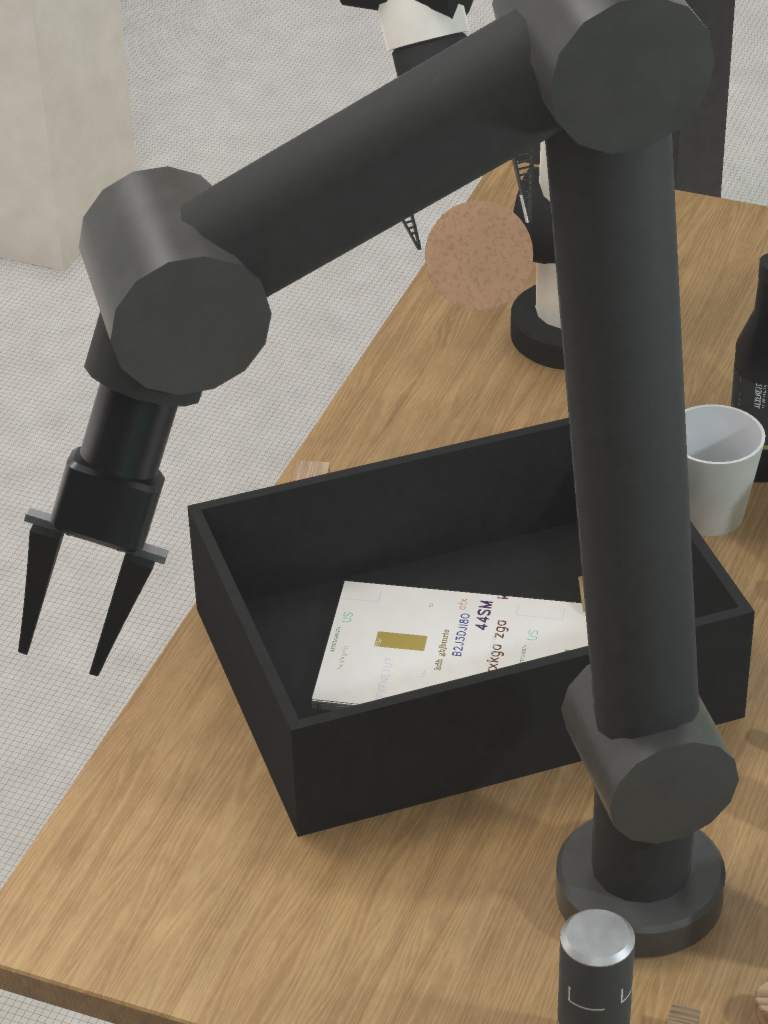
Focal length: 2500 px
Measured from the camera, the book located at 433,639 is 2.19 m away.
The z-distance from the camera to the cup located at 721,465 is 2.25 m.
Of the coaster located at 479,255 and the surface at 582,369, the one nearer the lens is the surface at 582,369.
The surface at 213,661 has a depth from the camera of 2.20 m.
